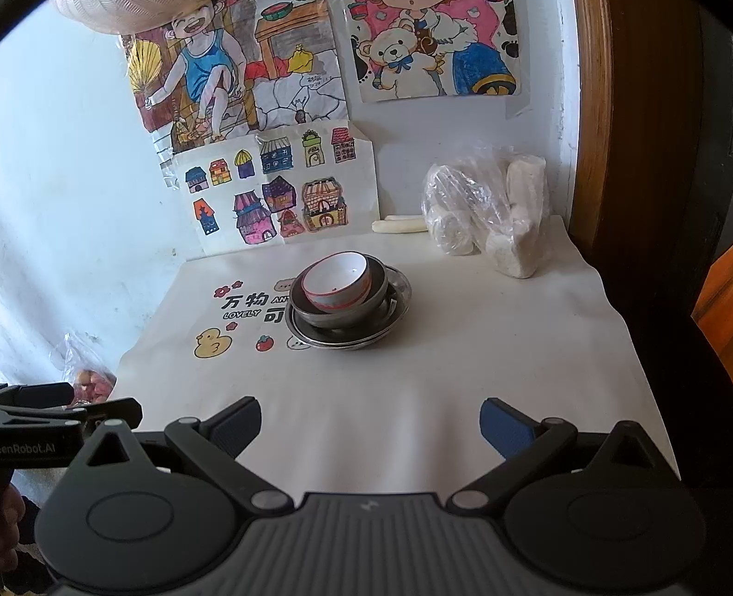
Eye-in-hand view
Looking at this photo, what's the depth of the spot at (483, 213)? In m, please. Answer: Roughly 0.44 m
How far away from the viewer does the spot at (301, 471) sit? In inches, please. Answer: Roughly 12 in
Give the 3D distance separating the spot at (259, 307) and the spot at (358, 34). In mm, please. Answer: Roughly 457 mm
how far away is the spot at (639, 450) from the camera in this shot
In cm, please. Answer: Roughly 6 cm
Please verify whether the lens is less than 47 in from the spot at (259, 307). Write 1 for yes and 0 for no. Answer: 1
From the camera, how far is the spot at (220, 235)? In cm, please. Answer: Roughly 65 cm
